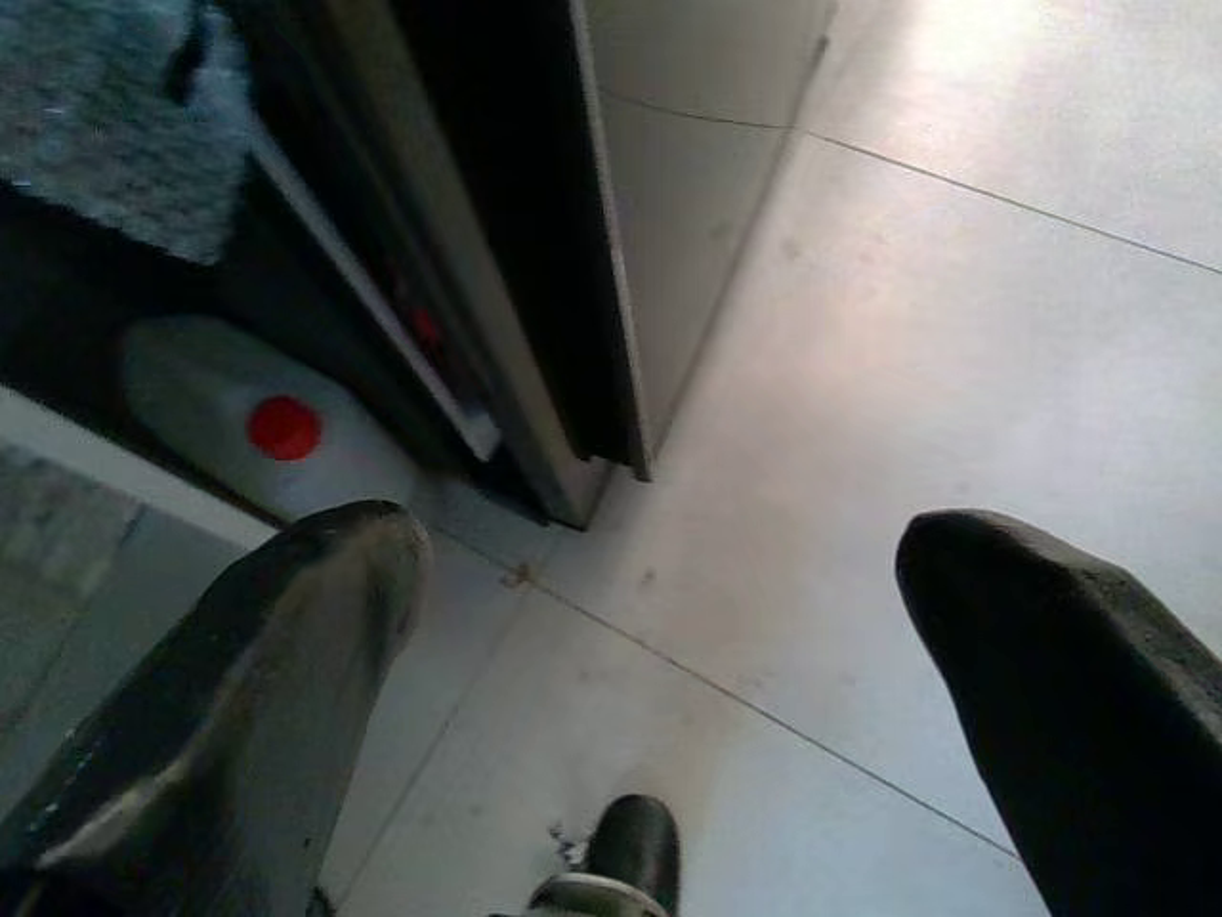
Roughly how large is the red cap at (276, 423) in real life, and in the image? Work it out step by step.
Real size ≈ 4.5 cm
Edges: (255, 410), (315, 446)
Apparent size = √((315 - 255)² + (446 - 410)²) = 70 px
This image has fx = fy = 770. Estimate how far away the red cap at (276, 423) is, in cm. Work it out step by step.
Distance from the camera = focal length × real size / apparent size = 770 × 4.5 / 70 = 49.5 cm
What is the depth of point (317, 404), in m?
0.517
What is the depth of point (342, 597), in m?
0.079
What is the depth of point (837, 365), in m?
0.710
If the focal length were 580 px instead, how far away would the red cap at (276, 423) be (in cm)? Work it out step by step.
Distance from the camera = focal length × real size / apparent size = 580 × 4.5 / 70 = 37.3 cm
